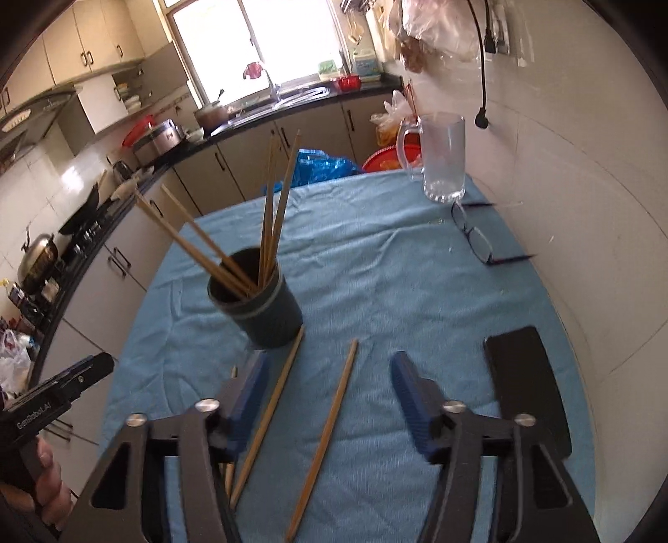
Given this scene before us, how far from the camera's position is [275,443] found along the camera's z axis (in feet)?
0.746

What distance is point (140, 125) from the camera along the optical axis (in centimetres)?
115.6

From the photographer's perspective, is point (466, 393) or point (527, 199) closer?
point (466, 393)

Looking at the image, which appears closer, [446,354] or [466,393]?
[466,393]

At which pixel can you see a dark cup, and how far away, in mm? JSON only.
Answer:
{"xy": [259, 309], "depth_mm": 243}

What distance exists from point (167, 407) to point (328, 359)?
9.41 inches

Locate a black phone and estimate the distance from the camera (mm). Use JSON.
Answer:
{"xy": [530, 384], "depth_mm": 188}

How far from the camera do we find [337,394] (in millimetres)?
248

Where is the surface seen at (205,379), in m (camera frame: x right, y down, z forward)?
(-0.162, 0.119, 0.293)

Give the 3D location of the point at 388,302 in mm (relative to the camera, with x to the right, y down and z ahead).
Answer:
(72, 16, 306)

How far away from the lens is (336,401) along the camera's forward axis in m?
0.244

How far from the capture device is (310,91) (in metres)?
1.259

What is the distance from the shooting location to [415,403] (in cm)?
7.6

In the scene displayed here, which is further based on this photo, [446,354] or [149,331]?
[149,331]

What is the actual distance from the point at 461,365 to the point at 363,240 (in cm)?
22.9

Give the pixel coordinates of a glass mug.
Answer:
[442,166]

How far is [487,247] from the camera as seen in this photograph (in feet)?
1.027

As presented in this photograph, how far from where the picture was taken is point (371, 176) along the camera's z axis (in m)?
0.507

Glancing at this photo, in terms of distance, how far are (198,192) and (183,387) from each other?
1516 millimetres

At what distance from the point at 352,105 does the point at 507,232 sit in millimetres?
1149
